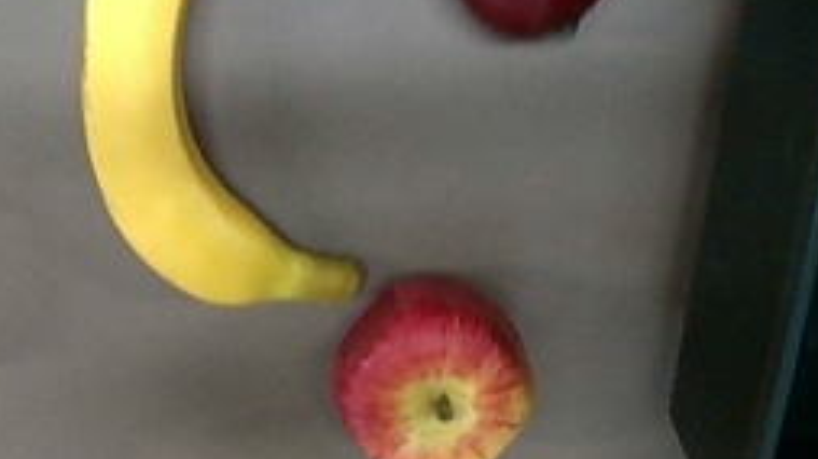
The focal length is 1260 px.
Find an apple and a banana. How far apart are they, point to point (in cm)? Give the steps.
Apple: at (431, 366), depth ≈ 41.7 cm
Banana: at (179, 218), depth ≈ 42.8 cm
Difference in the image plane ≈ 9.9 cm
Depth difference = 42.8 - 41.7 = 1.1 cm
Straight-line distance = sqrt(difference in the image plane^2 + depth difference^2) = sqrt(9.9^2 + 1.1^2) = 10.0 cm
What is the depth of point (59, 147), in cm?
45.5
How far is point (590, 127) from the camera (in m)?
0.447
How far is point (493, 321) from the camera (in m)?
0.426
